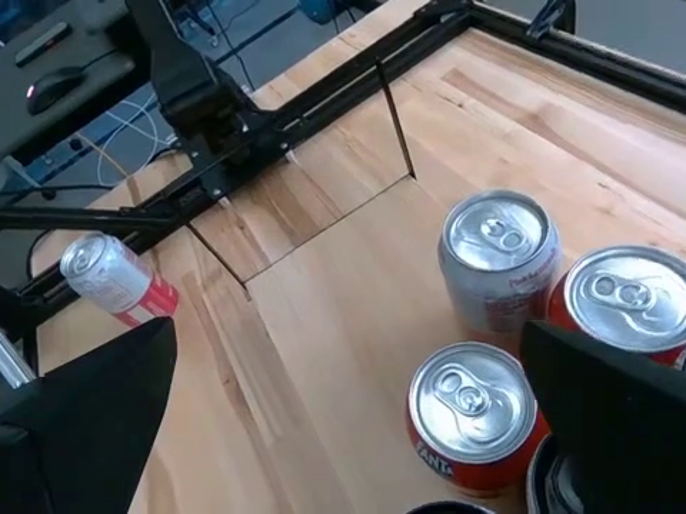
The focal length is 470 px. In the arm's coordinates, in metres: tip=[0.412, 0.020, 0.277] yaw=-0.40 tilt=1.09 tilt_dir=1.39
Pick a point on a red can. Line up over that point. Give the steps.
Red can: pixel (629, 294)
Going straight down, the gripper lands at: (452, 466)
Offset right in the picture ≈ 0.090 m
Offset up in the picture ≈ 0.062 m
Picture right, in the arm's axes = (cos(yaw), sin(yaw)) = (cos(-0.40), sin(-0.40)) = (0.921, -0.389)
Picture up, in the arm's axes = (-sin(yaw), cos(yaw)) = (0.389, 0.921)
Move = offset right · picture right + offset up · picture up = 0.090 · (0.921, -0.389) + 0.062 · (0.389, 0.921) = (0.107, 0.022) m
New position = tip + move = (0.412, 0.020) + (0.107, 0.022) = (0.519, 0.042) m
Length of the move = √(0.107² + 0.022²) = 0.109 m
Lined up already (within 0.02 m)? 0.109 ≥ 0.02, so no
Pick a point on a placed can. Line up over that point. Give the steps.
Placed can: pixel (109, 276)
Going straight down, the gripper lands at: (452, 466)
Offset right in the picture ≈ -0.304 m
Offset up in the picture ≈ 0.221 m
Picture right, in the arm's axes = (cos(yaw), sin(yaw)) = (cos(-0.40), sin(-0.40)) = (0.921, -0.389)
Picture up, in the arm's axes = (-sin(yaw), cos(yaw)) = (0.389, 0.921)
Move = offset right · picture right + offset up · picture up = -0.304 · (0.921, -0.389) + 0.221 · (0.389, 0.921) = (-0.194, 0.322) m
New position = tip + move = (0.412, 0.020) + (-0.194, 0.322) = (0.218, 0.342) m
Length of the move = √((-0.194)² + 0.322²) = 0.376 m
Lined up already (within 0.02 m)? 0.376 ≥ 0.02, so no
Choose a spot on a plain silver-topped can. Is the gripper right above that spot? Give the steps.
Plain silver-topped can: pixel (499, 249)
Going straight down, the gripper lands at: (452, 466)
Offset right in the picture ≈ 0.044 m
Offset up in the picture ≈ 0.104 m
Picture right, in the arm's axes = (cos(yaw), sin(yaw)) = (cos(-0.40), sin(-0.40)) = (0.921, -0.389)
Picture up, in the arm's axes = (-sin(yaw), cos(yaw)) = (0.389, 0.921)
Move = offset right · picture right + offset up · picture up = 0.044 · (0.921, -0.389) + 0.104 · (0.389, 0.921) = (0.081, 0.079) m
New position = tip + move = (0.412, 0.020) + (0.081, 0.079) = (0.493, 0.099) m
Length of the move = √(0.081² + 0.079²) = 0.113 m
Lined up (within 0.02 m)? 0.113 ≥ 0.02, so no
